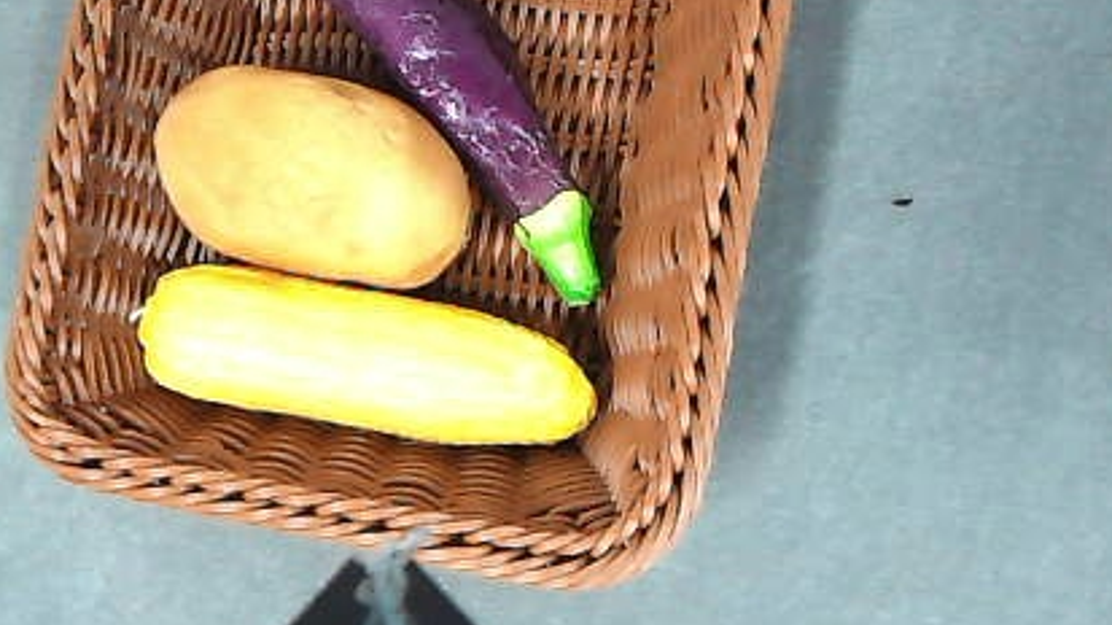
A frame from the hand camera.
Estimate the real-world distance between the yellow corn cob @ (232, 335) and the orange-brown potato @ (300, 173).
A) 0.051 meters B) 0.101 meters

A

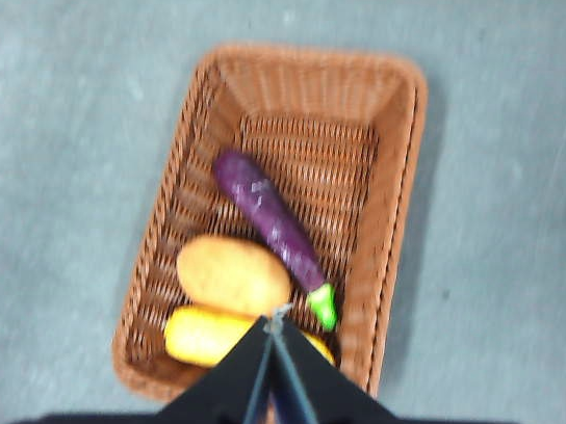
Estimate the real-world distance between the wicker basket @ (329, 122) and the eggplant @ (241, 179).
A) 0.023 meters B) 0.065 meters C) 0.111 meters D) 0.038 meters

C

